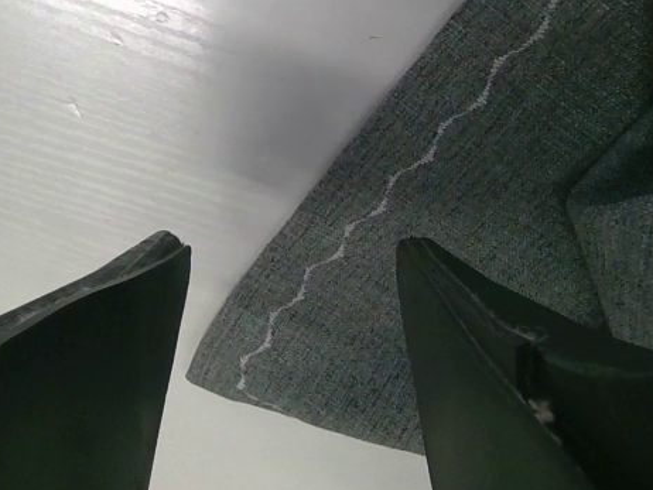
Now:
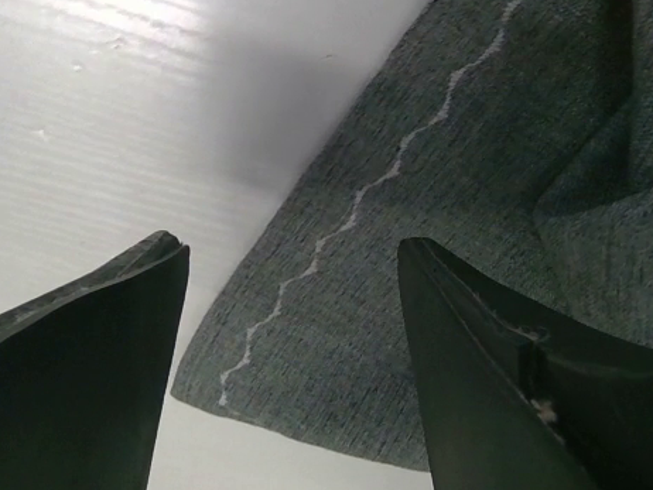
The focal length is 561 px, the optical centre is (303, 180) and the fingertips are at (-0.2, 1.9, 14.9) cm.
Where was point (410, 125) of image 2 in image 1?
[449, 110]
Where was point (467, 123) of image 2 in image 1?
[505, 110]
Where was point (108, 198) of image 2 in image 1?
[137, 176]
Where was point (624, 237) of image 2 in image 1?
out of view
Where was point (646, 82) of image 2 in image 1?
out of view
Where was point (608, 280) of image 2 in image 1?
[646, 269]
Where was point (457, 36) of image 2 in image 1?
[502, 21]
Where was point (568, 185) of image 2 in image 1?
[603, 176]
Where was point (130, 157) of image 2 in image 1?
[163, 135]
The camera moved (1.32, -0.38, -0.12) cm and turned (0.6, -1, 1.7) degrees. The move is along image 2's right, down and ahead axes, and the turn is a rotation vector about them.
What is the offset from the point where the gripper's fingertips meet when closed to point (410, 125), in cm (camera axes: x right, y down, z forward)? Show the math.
Match in image 1: (449, 110)
Lens distortion: small
Without the rotation = (449, 110) rotated by (-0.6, 1, -1.7) degrees = (457, 111)
Disparity in x = 457 - 410 = 47 px
Pixels from centre = 457 - 303 = 154 px
Depth = (focal length · move right - pixels from centre · move ahead) / disparity = (561 · 1.32 - 154 · (-0.12)) / 47 = (740.52 - (-18.48)) / 47 = 759 / 47 = 16.1 cm
Right of the camera = (x - centre x) · depth / focal length = (410 - 303) · 16.1 / 561 = 3.1 cm
Down from the camera = (y - centre y) · depth / focal length = (125 - 180) · 16.1 / 561 = -1.6 cm
From the fingertips = (right, down, depth) - fingertips = (3.1, -1.6, 16.1) - (-0.2, 1.9, 14.9) = (3.3, -3.5, 1.2) cm
Between the fingers? no
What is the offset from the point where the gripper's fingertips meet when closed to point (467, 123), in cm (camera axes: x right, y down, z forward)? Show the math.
Match in image 1: (505, 110)
Lens distortion: small
Without the rotation = (505, 110) rotated by (-0.6, 1, -1.7) degrees = (514, 109)
Disparity in x = 514 - 467 = 47 px
Pixels from centre = 514 - 303 = 211 px
Depth = (focal length · move right - pixels from centre · move ahead) / disparity = (561 · 1.32 - 211 · (-0.12)) / 47 = (740.52 - (-25.32)) / 47 = 765.84 / 47 = 16.3 cm
Right of the camera = (x - centre x) · depth / focal length = (467 - 303) · 16.3 / 561 = 4.8 cm
Down from the camera = (y - centre y) · depth / focal length = (123 - 180) · 16.3 / 561 = -1.7 cm
From the fingertips = (right, down, depth) - fingertips = (4.8, -1.7, 16.3) - (-0.2, 1.9, 14.9) = (5.0, -3.6, 1.4) cm
Between the fingers? no
